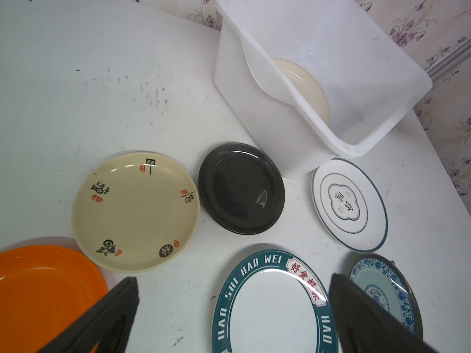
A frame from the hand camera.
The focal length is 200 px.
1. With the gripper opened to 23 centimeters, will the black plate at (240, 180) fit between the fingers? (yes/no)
Yes.
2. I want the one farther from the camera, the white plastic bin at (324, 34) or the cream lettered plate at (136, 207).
The white plastic bin.
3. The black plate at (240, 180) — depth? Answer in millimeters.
340 millimeters.
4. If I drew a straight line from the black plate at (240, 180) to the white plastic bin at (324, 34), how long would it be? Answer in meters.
0.483 meters.
